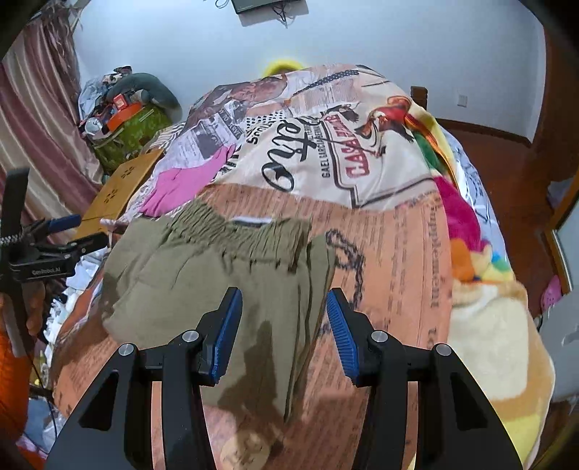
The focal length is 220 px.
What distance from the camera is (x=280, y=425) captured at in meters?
0.12

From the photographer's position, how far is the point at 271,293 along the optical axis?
187mm

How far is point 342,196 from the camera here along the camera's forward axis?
316 mm

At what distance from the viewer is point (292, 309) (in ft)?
0.57

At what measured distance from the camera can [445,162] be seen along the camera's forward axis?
29.5cm

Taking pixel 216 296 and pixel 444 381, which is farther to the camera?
pixel 216 296

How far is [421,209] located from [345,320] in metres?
0.24

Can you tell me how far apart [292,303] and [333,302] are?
7.9cm

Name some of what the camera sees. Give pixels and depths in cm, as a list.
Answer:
- patterned bedspread (397,253): 24.5 cm
- olive pants (216,275): 20.9 cm

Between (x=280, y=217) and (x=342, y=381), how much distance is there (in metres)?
0.23

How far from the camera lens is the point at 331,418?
0.12 metres

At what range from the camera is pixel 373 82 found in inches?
16.77

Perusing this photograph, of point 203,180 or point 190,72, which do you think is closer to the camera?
point 203,180

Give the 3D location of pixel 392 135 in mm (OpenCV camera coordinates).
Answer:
(178, -171, 303)

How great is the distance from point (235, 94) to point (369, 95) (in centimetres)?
45.0

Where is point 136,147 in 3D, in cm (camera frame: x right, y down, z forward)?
(-103.1, -65.4, 123.4)

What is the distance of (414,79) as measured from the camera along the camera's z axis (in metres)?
0.98
